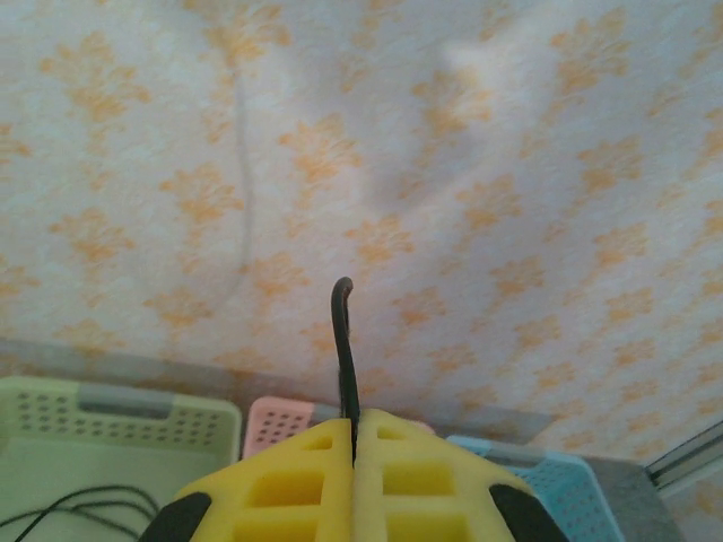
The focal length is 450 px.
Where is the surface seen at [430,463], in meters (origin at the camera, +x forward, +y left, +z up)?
(0.071, -0.012, -0.031)

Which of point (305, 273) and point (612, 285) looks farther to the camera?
point (612, 285)

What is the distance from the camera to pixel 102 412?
408mm

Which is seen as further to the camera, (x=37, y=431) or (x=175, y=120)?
(x=37, y=431)

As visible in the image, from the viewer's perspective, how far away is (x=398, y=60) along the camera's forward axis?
27.6cm

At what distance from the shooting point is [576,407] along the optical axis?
0.59 metres

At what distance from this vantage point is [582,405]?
23.14 inches

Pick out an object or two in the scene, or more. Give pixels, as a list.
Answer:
- black cable (345, 361)

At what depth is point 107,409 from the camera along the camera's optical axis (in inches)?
15.98

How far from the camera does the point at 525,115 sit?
308 mm

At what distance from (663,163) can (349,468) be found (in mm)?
385

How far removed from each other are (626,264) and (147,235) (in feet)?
1.39

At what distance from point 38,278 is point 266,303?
0.605 ft

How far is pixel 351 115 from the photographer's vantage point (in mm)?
296

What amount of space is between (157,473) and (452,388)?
33.0cm

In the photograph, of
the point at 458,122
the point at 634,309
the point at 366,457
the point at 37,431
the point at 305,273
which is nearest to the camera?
the point at 366,457

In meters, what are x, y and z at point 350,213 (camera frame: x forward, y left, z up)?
(0.349, 0.004, 0.046)

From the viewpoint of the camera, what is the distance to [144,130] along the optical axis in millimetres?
289
